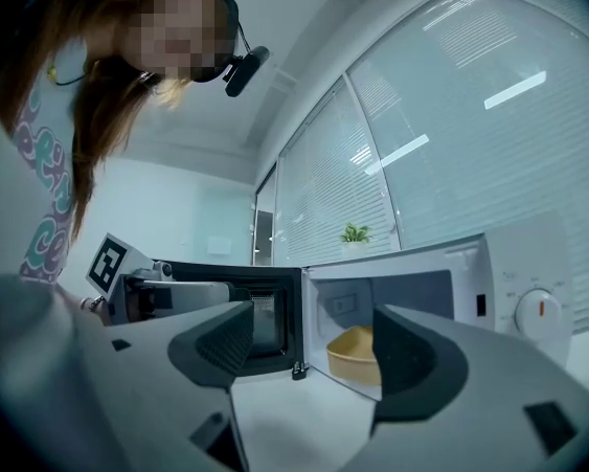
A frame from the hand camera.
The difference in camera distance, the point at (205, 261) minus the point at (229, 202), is -0.32 metres.
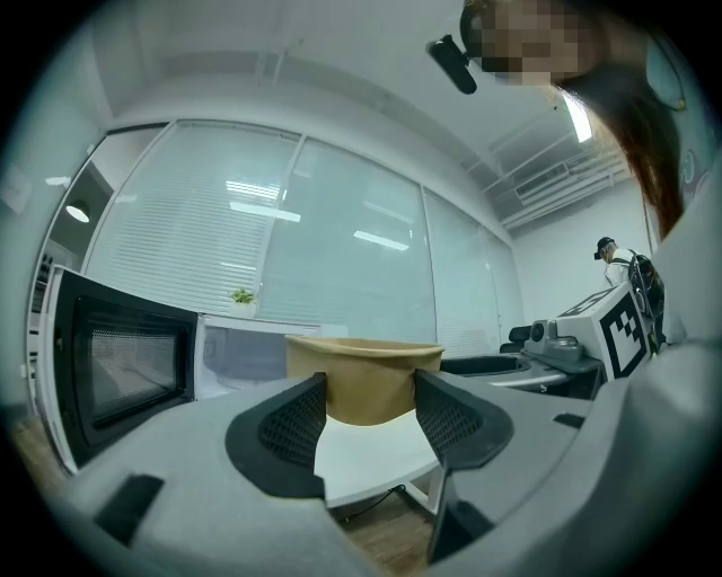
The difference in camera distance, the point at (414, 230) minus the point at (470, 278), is -0.22 metres.
